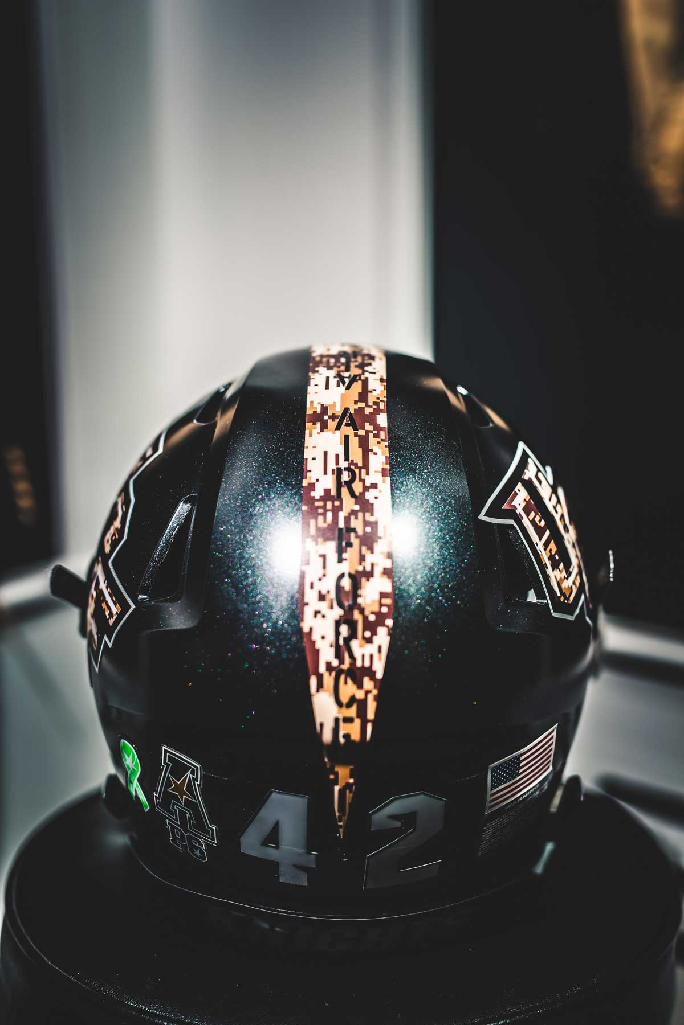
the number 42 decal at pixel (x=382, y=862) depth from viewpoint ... 45.9 cm
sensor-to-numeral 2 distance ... 45.8 cm
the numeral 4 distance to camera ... 45.6 cm
